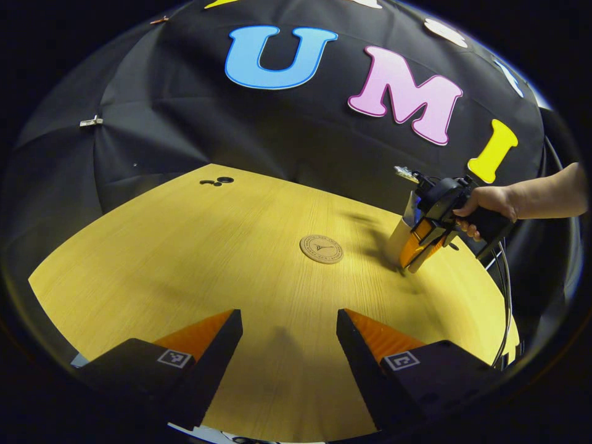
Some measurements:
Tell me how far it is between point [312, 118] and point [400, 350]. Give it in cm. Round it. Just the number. 60
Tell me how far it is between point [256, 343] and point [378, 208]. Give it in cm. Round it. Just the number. 64
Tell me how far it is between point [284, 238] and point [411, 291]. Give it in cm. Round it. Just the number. 28
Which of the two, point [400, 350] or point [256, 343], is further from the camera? point [256, 343]
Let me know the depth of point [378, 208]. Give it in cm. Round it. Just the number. 68
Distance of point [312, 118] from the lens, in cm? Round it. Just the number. 50
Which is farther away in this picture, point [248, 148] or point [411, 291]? point [248, 148]
